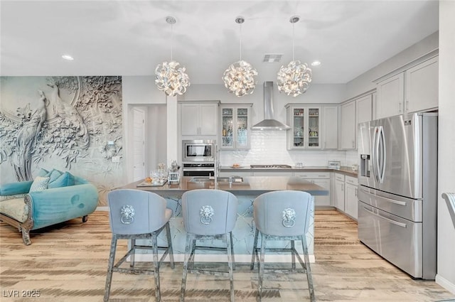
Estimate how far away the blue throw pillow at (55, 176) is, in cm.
390.8
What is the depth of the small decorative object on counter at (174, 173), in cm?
258.8
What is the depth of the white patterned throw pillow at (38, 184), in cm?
373.4
